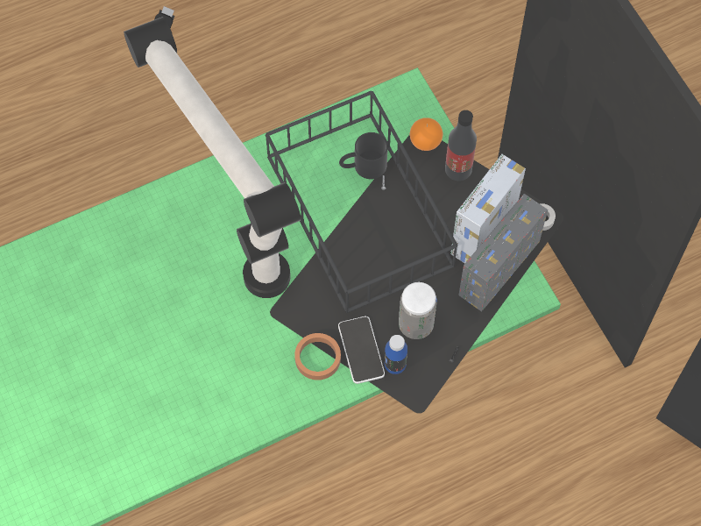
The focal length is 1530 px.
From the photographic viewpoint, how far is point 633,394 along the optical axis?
3.900m

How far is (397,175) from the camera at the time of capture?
3381mm

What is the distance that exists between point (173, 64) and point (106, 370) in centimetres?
66.7

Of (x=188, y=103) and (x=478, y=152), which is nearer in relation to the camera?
(x=188, y=103)

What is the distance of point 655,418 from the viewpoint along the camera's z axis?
3872 mm

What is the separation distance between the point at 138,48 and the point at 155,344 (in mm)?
630

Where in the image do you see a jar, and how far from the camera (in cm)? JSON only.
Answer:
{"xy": [417, 310], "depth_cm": 309.1}

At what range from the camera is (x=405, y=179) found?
336.7cm

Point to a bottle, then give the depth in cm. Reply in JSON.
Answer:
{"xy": [461, 148], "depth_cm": 324.7}

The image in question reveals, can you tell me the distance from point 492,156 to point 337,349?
3.889ft

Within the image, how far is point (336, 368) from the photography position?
10.407 feet

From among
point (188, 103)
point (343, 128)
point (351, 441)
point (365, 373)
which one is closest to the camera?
point (188, 103)

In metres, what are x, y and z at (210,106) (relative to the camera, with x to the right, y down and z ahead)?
(-0.267, -0.299, 2.922)

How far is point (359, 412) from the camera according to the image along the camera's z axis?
387.7 cm

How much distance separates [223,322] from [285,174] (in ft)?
1.114

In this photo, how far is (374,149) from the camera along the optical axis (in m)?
3.394

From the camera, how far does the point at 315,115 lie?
10.898 ft

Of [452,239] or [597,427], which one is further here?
[597,427]

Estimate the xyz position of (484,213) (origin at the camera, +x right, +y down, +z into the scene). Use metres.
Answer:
(0.272, -0.101, 3.113)
